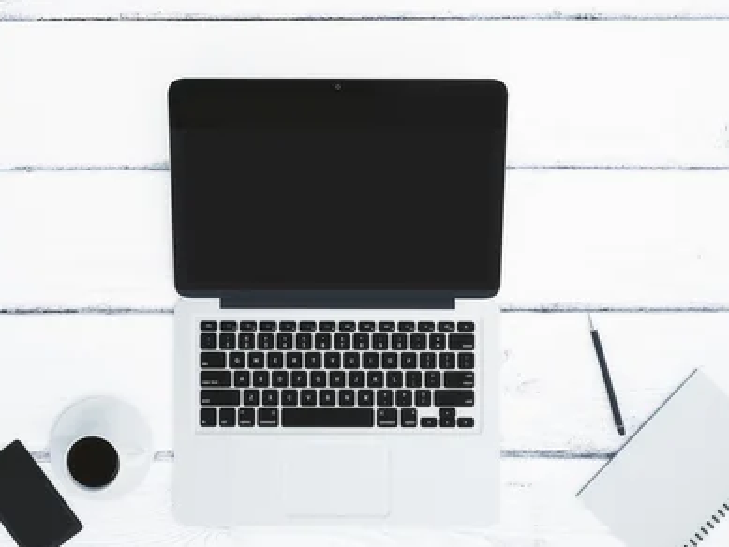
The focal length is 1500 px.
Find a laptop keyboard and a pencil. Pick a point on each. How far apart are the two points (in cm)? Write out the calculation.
Laptop keyboard: at (336, 373), depth ≈ 151.8 cm
Pencil: at (606, 377), depth ≈ 154.4 cm
Gap in the image plane ≈ 27.8 cm
Depth gap = 154.4 − 151.8 = 2.6 cm
Total distance = √(gap in the image plane² + depth gap²) = √(27.8² + 2.6²) = 27.9 cm
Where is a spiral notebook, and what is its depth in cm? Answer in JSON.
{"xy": [681, 474], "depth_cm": 152.8}
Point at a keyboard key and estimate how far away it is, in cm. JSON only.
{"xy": [328, 416], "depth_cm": 151.1}
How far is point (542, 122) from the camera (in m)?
1.555
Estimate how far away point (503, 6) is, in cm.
155.0
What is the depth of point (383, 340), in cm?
151.7
